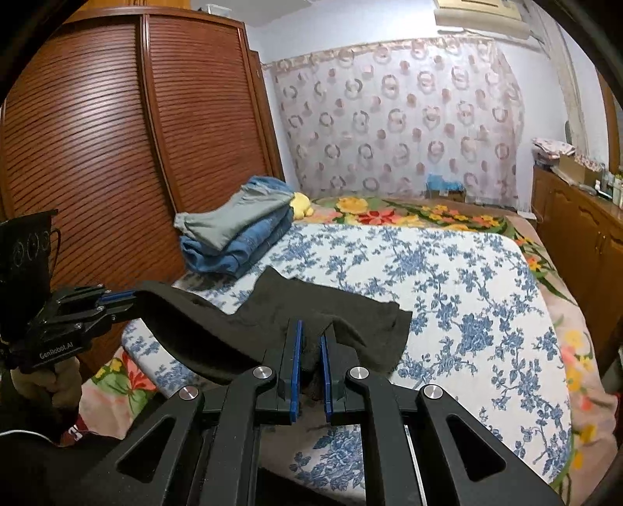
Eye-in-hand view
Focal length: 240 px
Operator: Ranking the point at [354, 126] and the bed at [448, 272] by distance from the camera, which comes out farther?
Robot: The point at [354, 126]
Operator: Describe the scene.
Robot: A black gripper is over a bed in a bedroom, with a dark cloth at its jaws and a stack of folded clothes further back. The bed has a blue and white floral cover over a colourful floral one. Wooden cabinets stand on both sides, and a patterned curtain hangs at the back.
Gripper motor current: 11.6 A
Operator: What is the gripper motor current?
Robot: 11.6 A
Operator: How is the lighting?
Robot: Bright and fairly even.
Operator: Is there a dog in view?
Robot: No, there is no dog in view.
